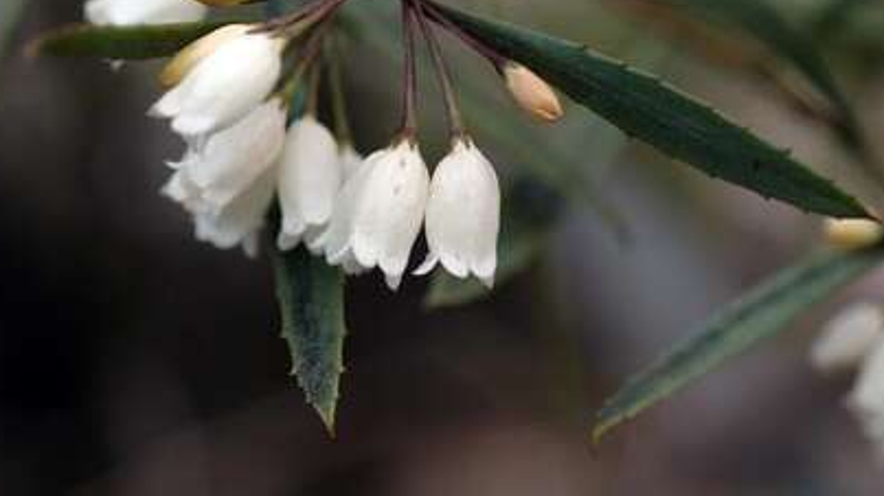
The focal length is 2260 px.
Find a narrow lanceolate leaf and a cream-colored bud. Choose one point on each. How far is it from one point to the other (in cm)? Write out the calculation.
Narrow lanceolate leaf: pixel (665, 119), depth ≈ 11.7 cm
Cream-colored bud: pixel (198, 53), depth ≈ 11.9 cm
Difference in the image plane ≈ 2.5 cm
Depth difference = 11.9 - 11.7 = 0.2 cm
Total distance = √(difference in the image plane² + depth difference²) = √(2.5² + 0.2²) = 2.5 cm
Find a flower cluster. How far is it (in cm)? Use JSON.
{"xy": [292, 62], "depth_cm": 12.9}
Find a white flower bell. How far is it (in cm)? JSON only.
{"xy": [380, 211], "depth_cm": 12.1}
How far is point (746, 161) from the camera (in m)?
0.12
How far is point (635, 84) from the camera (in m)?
0.12
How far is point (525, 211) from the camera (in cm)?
15.8
